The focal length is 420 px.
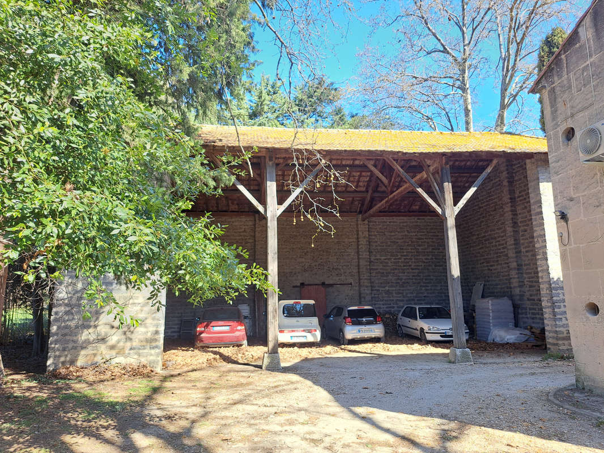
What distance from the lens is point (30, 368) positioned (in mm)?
9141

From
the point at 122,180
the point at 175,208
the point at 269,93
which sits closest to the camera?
the point at 122,180

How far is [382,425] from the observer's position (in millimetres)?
5012

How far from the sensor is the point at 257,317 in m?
15.4

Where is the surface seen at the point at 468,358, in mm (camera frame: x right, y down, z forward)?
(3711, 2940, 9312)

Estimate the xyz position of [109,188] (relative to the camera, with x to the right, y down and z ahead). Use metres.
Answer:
(-1.71, -0.34, 3.70)

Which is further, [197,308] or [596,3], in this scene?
[197,308]

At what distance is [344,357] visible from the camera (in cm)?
1055

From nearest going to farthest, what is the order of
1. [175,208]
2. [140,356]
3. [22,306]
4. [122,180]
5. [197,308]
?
[122,180], [175,208], [140,356], [22,306], [197,308]

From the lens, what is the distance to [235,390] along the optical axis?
706cm

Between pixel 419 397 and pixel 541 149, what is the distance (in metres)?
7.24

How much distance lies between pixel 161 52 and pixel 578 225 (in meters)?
6.94

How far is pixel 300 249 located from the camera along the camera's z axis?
16.3 m

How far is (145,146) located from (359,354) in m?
8.41

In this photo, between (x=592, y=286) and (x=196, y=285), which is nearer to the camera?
(x=196, y=285)

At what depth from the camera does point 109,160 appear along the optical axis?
3863 millimetres

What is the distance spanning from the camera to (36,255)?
391 centimetres

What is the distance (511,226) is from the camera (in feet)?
42.2

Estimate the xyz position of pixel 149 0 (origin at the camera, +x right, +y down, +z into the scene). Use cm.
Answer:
(-176, -262, 484)

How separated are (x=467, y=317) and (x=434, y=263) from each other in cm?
313

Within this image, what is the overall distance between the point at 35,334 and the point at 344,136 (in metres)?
9.83

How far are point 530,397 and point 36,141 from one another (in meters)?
6.90

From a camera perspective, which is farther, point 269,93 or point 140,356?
point 269,93
